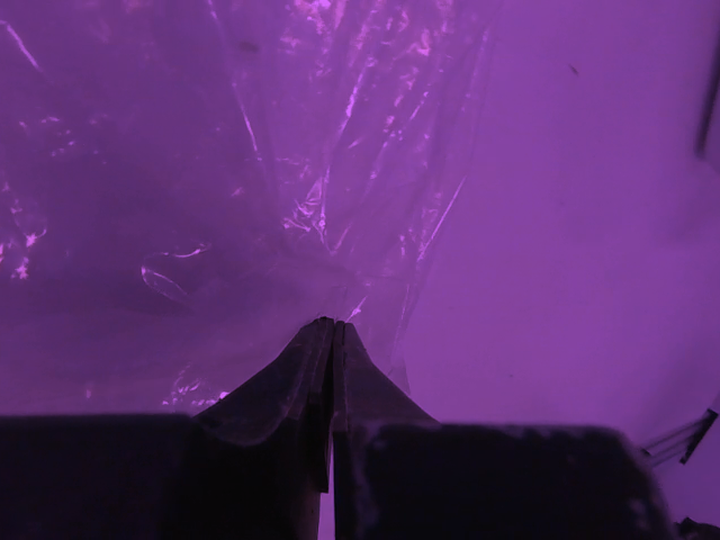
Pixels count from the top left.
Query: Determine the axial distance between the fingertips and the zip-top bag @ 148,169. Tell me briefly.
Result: Looks like 14 mm.
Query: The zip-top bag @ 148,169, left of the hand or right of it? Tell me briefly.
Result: Should be left.
